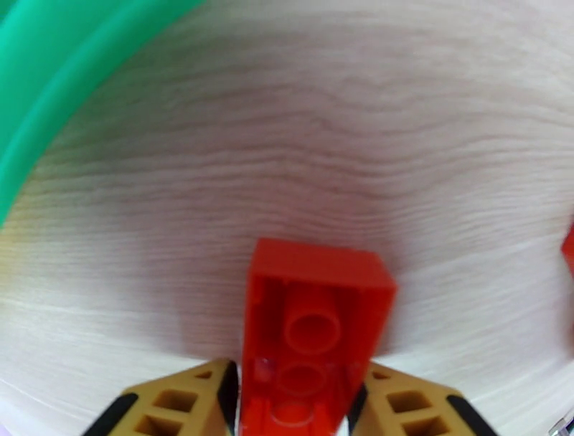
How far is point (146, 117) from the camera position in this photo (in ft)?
0.236

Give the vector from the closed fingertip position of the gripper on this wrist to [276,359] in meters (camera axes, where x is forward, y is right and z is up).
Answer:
(-0.016, -0.006, 0.012)

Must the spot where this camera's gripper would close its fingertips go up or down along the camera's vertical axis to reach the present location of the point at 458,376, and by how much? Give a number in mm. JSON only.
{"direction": "down", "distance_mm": 17}

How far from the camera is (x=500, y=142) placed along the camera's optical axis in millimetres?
72

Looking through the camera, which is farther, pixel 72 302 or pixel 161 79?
pixel 72 302

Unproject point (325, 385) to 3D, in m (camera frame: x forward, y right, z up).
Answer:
(0.075, 0.010, -0.045)

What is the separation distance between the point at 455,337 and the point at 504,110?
81mm

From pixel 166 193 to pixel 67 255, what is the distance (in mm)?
50

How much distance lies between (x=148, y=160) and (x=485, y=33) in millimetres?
109

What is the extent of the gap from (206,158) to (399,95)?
0.053 m

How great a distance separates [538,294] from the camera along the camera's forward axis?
0.292 feet

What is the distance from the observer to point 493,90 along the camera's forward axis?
6.8 centimetres

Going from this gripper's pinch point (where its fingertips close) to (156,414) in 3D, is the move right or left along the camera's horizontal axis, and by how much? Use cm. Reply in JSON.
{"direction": "left", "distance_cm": 3.4}

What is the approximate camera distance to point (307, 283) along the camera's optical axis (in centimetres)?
6.9

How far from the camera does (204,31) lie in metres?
0.065

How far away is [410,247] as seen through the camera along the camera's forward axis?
0.083 m

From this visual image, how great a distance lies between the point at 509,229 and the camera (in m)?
0.081

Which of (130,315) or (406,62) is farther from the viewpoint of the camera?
(130,315)

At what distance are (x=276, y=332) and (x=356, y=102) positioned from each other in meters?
0.062

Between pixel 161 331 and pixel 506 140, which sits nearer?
pixel 506 140

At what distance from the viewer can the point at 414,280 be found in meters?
0.086

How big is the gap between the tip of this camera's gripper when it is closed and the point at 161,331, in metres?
0.048

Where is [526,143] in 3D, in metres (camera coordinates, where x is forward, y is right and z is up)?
(0.072, 0.078, 0.026)

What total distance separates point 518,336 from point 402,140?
0.344 ft

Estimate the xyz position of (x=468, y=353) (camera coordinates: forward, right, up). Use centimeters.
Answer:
(9.6, 7.2, -5.2)
